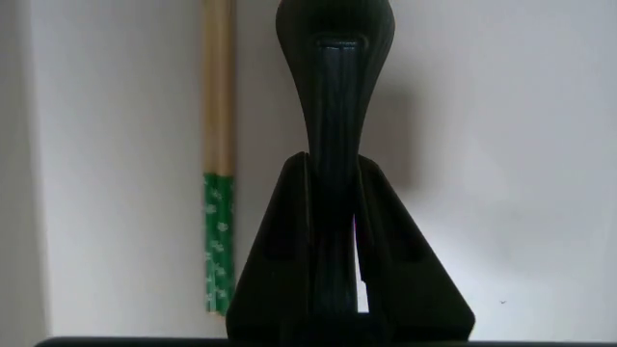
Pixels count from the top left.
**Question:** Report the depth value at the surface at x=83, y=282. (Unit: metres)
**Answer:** 0.177

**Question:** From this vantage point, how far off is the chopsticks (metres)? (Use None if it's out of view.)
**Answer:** 0.157

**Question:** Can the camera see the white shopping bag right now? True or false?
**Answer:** false

